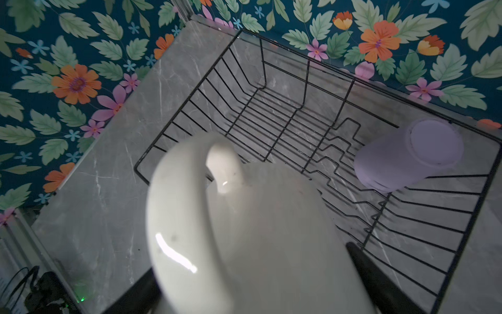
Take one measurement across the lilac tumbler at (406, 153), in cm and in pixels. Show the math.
Real size ≈ 6.9 cm
Edge pixels: (396, 129), (419, 180)
Size in pixels = √((419 − 396)² + (180 − 129)²) = 56 px
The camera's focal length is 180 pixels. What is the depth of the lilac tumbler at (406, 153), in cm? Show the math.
Distance from the camera = focal length × real size / size in pixels = 180 × 6.9 / 56 = 22.2 cm
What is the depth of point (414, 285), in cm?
28.9
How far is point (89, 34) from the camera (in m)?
0.452
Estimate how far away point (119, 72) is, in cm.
54.1
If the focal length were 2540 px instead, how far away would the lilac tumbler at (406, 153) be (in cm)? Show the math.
Distance from the camera = focal length × real size / size in pixels = 2540 × 6.9 / 56 = 313.0 cm
